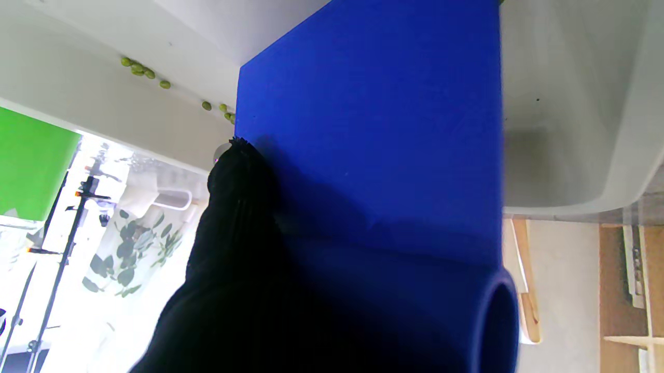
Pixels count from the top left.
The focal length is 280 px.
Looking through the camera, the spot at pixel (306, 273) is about 2.9 in away.
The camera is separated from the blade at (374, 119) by 2.9 in.
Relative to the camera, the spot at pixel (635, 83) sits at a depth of 2.8 in.
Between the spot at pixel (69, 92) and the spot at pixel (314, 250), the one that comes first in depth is the spot at pixel (314, 250).
